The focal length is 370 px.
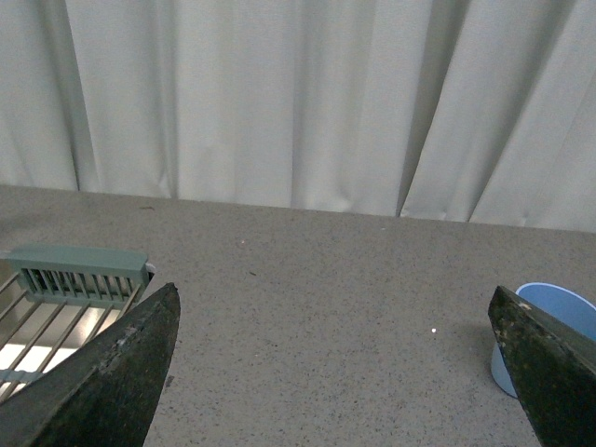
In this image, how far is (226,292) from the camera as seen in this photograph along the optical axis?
18.90 inches

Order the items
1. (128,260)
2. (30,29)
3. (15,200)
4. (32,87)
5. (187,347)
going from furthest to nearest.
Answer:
(15,200) → (32,87) → (30,29) → (128,260) → (187,347)

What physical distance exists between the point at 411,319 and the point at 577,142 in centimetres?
39.2

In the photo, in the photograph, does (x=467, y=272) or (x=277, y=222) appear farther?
(x=277, y=222)

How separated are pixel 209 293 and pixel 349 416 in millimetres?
225

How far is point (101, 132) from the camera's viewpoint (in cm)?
60.0

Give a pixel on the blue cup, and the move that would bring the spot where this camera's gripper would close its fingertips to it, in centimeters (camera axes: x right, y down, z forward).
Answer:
[562, 303], offset (25.5, 5.1, 26.3)

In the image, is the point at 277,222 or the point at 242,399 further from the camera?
the point at 277,222

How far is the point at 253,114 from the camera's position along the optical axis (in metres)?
0.567

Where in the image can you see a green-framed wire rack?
[65, 298]

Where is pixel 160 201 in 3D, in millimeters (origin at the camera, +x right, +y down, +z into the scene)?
(-241, -50, 655)

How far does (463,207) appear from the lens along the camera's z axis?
0.648 metres

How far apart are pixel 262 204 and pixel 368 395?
0.379m

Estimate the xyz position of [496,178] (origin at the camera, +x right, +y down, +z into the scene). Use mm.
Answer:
(321, -83, 594)

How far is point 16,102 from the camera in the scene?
0.584 metres

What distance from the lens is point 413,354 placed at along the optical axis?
418mm

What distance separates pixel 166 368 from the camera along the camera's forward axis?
92 millimetres

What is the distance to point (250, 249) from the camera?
1.833 feet

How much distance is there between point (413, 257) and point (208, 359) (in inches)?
13.21
